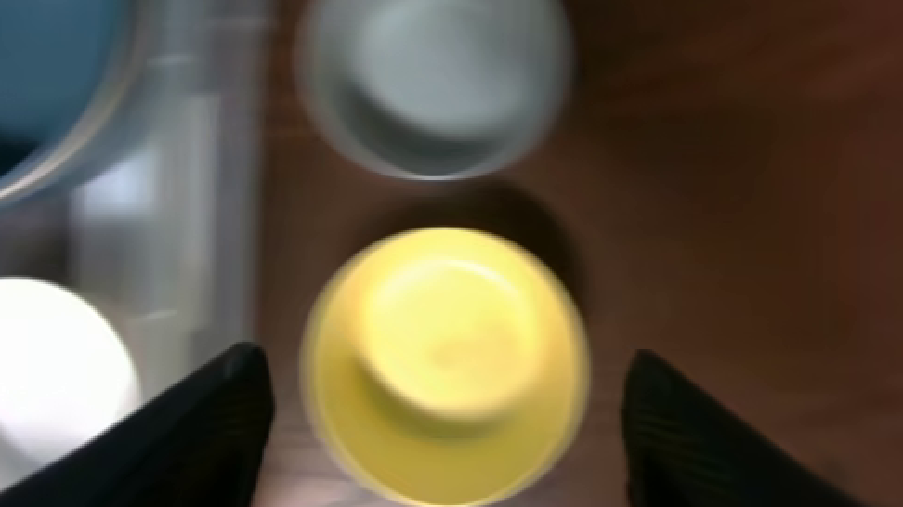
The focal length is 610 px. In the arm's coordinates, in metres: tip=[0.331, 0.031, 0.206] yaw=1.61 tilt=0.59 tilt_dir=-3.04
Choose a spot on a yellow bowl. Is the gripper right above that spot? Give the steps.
Yellow bowl: pixel (446, 363)
Where the gripper would land: (459, 312)
Gap right in the picture ≈ -0.006 m
Gap up in the picture ≈ -0.026 m
Picture right, in the arm's axes = (cos(yaw), sin(yaw)) = (cos(1.61), sin(1.61)) = (-0.039, 0.999)
Picture up, in the arm's axes = (-sin(yaw), cos(yaw)) = (-0.999, -0.039)
Move = gap right * picture right + gap up * picture up = -0.006 * (-0.039, 0.999) + (-0.026) * (-0.999, -0.039) = (0.026, -0.005) m
Goal = tip + move = (0.331, 0.031) + (0.026, -0.005) = (0.357, 0.026) m
Length of the move = sqrt(0.026^2 + (-0.005)^2) = 0.026 m
Lined up (within 0.02 m)? 0.026 >= 0.02, so no
